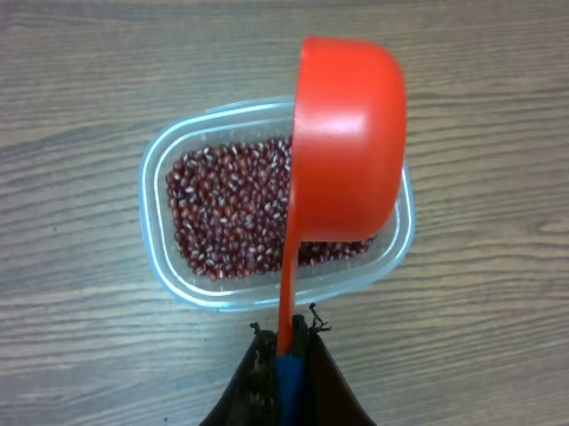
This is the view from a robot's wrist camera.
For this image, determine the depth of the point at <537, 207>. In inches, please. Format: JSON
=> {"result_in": 12.2}
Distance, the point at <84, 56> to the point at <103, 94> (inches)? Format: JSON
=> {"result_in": 1.3}
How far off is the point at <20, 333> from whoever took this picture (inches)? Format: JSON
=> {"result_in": 10.9}
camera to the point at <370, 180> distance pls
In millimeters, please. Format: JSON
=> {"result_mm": 97}
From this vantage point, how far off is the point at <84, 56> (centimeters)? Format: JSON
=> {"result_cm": 29.2}
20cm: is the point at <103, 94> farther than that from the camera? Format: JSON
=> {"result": true}
